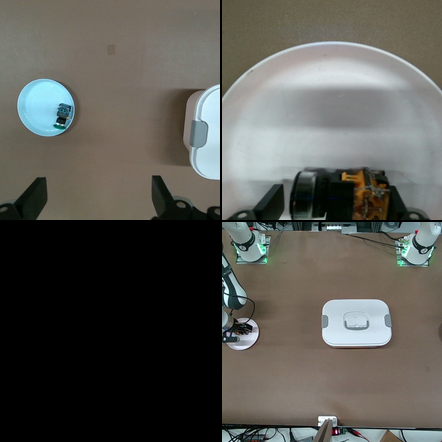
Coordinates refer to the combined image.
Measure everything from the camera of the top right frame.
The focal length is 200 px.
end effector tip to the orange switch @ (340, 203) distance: 1.4 inches.
